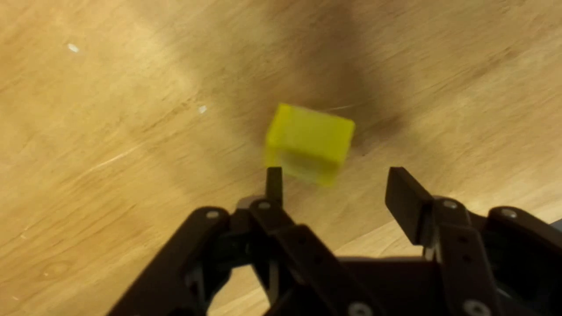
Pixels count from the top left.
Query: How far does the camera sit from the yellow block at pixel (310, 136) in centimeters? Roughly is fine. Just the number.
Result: 17
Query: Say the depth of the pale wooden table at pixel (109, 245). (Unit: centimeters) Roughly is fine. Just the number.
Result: 24
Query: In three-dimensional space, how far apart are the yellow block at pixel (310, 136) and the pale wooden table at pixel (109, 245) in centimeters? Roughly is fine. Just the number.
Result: 18
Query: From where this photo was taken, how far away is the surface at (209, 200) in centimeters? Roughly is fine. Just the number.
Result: 23
